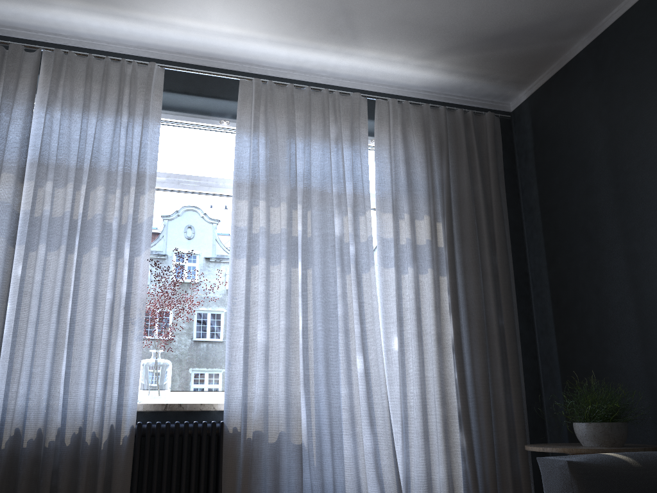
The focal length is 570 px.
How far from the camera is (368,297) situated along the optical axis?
330 centimetres

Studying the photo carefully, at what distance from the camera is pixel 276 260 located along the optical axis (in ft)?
10.6

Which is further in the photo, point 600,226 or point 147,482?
point 600,226

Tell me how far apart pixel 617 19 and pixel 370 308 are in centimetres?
219

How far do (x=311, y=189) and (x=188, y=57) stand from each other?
46.9 inches

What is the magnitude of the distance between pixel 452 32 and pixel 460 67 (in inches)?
15.3

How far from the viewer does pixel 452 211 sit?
11.9 feet

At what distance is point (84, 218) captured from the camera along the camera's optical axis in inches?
118

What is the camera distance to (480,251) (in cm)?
365

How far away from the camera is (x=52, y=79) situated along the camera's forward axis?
3.14 m

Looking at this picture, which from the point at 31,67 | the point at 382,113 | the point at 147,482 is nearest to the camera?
the point at 147,482

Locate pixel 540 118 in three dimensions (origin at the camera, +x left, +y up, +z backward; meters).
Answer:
(-1.46, 0.95, -3.92)

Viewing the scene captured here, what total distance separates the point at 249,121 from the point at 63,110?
1028mm

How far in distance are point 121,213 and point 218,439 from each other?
1.31 m

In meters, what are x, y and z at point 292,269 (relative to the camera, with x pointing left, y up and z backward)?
(0.21, -0.08, -3.23)

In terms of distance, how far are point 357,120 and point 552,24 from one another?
128 cm

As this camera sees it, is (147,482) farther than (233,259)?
No

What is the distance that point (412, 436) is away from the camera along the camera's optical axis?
316 centimetres

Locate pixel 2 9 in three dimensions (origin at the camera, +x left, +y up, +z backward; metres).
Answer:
(1.85, 1.39, -3.23)

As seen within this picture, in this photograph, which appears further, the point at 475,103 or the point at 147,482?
the point at 475,103

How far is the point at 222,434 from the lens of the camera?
295cm

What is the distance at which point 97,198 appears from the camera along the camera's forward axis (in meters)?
3.09

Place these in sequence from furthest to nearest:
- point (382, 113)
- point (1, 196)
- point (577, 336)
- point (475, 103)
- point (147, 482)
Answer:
point (475, 103)
point (382, 113)
point (577, 336)
point (1, 196)
point (147, 482)
